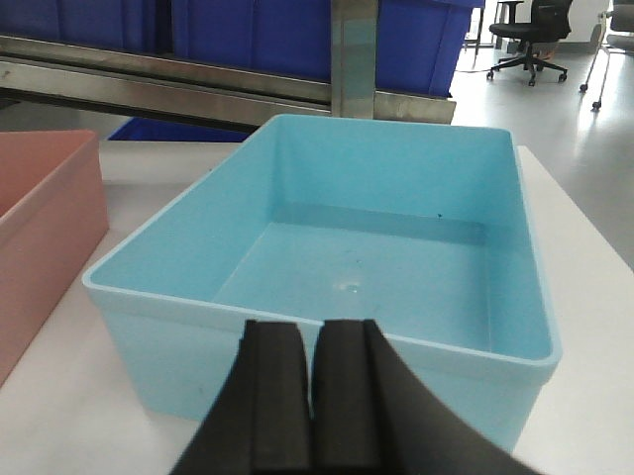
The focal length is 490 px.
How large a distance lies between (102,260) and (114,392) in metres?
0.110

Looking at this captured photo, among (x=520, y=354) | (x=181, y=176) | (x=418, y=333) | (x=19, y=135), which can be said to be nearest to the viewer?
(x=520, y=354)

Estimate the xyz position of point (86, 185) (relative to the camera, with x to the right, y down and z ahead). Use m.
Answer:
(-0.214, -0.035, 0.466)

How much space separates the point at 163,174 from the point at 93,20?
269 millimetres

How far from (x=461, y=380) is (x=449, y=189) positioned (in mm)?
323

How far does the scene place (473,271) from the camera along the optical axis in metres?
0.459

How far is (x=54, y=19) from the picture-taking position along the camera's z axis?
726mm

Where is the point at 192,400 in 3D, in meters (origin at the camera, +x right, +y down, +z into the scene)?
(-0.076, 0.113, 0.311)

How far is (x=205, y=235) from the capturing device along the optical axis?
401 mm

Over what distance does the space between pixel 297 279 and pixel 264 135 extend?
0.509 feet

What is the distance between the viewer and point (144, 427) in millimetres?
321

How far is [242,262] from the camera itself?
475mm

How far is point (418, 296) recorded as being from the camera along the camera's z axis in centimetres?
42.9

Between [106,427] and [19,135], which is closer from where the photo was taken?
[106,427]

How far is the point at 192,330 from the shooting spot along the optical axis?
277mm

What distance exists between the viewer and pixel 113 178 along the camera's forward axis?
0.668 metres

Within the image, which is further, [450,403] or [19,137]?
[19,137]

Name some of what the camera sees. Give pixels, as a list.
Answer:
- office chair (530, 34)
